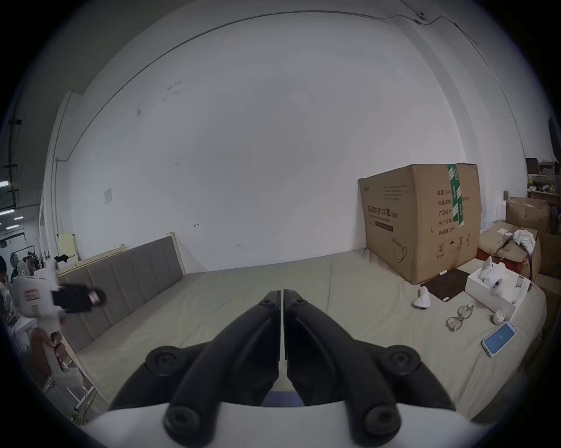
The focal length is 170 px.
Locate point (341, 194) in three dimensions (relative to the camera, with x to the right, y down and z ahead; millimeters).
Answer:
(423, -207, 1096)

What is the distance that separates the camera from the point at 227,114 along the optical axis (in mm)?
1071

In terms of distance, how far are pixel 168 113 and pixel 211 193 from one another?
97.6 cm

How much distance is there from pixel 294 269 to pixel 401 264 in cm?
61.9

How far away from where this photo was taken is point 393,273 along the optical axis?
0.673 m

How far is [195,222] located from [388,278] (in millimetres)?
1336

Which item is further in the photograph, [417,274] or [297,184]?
[297,184]

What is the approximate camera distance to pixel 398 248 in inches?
26.25

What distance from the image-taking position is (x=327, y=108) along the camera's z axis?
100.3 cm

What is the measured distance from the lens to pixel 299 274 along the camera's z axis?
0.917 meters

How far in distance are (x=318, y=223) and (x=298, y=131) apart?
0.674 m

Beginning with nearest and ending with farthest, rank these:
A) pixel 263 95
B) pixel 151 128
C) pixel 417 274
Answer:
pixel 417 274
pixel 263 95
pixel 151 128

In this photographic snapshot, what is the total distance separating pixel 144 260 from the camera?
0.859m

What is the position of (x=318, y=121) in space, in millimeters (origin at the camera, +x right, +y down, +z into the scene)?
(270, -741, 1028)

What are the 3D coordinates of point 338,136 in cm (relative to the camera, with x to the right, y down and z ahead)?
(41.6, -62.4, 103.3)

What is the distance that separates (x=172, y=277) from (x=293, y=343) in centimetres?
137.8

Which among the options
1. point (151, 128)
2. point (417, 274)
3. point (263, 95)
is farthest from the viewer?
point (151, 128)

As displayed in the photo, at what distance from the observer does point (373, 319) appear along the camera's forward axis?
1.423ft

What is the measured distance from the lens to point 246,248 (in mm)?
1206

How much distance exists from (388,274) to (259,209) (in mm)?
903

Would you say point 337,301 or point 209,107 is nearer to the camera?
point 337,301

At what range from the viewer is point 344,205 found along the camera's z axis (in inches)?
43.49

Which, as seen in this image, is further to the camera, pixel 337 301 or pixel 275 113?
pixel 275 113
